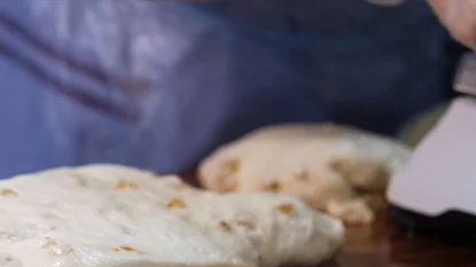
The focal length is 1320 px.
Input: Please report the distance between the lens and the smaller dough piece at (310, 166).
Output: Maybe 114.2 cm.
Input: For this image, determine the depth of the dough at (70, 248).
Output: It's about 85.4 cm away.
